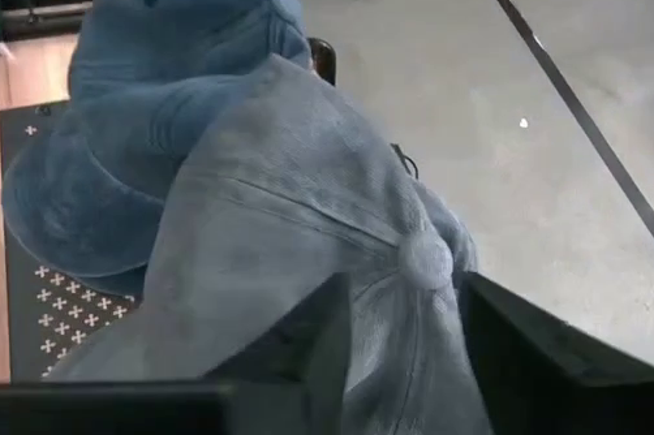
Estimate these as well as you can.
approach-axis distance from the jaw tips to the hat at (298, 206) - 14mm
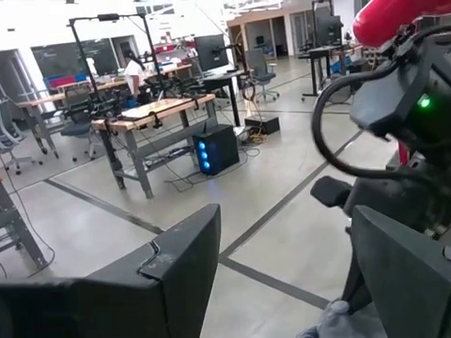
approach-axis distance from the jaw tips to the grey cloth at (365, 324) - 113mm
